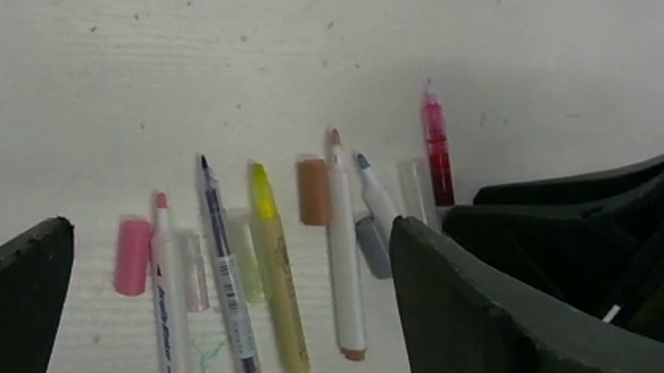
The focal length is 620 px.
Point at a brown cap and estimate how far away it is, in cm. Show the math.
Pixel: (312, 172)
Opposite edges: (312, 157), (316, 226)
Apparent size = √((316 - 312)² + (226 - 157)²) = 69 px
Actual size ≈ 3.2 cm
Depth = focal length · actual size / apparent size = 620 · 3.2 / 69 = 28.8 cm
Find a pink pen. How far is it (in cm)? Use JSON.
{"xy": [439, 156], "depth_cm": 31.6}
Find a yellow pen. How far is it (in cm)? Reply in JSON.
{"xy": [289, 335], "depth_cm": 28.9}
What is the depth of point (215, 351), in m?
0.281
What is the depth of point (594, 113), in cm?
35.8
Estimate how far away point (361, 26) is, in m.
0.304
